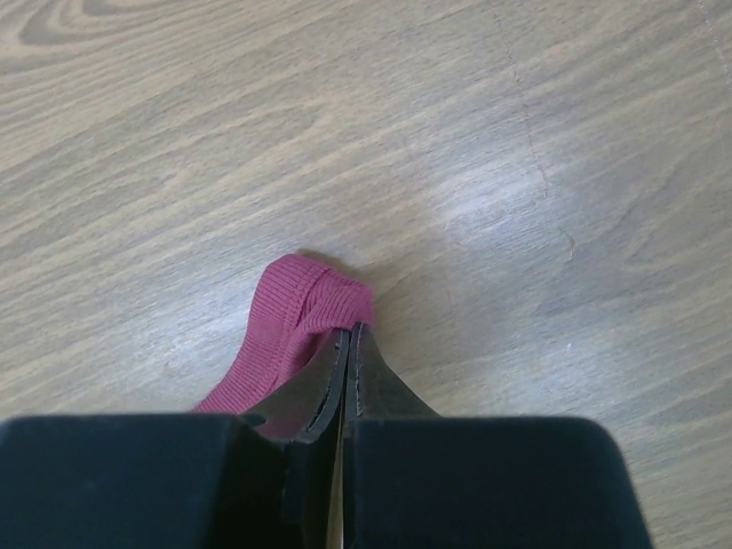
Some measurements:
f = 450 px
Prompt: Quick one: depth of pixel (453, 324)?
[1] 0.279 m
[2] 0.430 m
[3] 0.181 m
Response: 3

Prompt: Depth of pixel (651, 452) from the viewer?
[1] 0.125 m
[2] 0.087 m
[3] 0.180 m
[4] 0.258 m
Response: 3

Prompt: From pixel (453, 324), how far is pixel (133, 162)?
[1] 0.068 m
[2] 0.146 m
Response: 2

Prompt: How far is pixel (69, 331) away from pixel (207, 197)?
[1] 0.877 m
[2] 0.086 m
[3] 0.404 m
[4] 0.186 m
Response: 2

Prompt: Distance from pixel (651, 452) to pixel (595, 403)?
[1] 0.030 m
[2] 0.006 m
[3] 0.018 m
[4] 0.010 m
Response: 1

